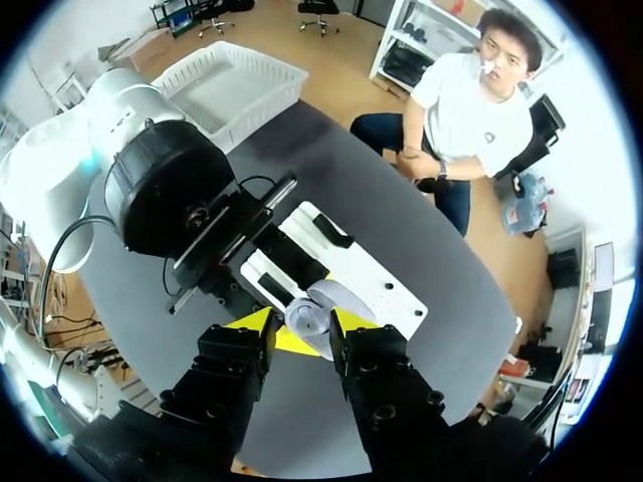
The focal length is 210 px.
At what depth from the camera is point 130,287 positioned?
0.953ft

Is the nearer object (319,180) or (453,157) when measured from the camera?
(319,180)

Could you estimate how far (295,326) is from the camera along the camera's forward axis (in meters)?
0.121

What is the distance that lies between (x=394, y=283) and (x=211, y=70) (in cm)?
70.4

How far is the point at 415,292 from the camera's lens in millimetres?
340

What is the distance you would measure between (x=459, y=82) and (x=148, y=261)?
101.3 cm

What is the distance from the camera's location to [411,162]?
2.013ft

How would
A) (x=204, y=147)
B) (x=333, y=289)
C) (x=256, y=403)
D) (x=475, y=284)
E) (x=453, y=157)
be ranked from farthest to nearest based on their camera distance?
1. (x=453, y=157)
2. (x=475, y=284)
3. (x=256, y=403)
4. (x=333, y=289)
5. (x=204, y=147)

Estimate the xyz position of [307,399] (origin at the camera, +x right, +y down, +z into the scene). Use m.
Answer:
(-0.003, 0.280, 0.280)

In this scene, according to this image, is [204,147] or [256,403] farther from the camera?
[256,403]

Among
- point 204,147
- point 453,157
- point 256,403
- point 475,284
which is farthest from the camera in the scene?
point 453,157

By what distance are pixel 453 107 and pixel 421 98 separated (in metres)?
0.133

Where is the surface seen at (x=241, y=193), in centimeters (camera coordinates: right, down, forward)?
(-4.6, -2.7, 13.6)

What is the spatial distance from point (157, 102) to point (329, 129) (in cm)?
34.8

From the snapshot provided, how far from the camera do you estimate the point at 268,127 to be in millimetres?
391

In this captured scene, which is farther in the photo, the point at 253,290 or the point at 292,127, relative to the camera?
the point at 292,127

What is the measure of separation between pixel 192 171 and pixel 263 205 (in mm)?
64

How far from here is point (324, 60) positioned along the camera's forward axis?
1.507 meters

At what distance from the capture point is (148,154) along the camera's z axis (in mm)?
60

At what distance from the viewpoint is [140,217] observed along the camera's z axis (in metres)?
0.067

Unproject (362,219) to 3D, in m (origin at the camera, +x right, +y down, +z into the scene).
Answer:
(0.091, -0.026, 0.362)

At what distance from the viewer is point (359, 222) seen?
36.1 cm

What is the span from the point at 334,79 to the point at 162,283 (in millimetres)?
1861
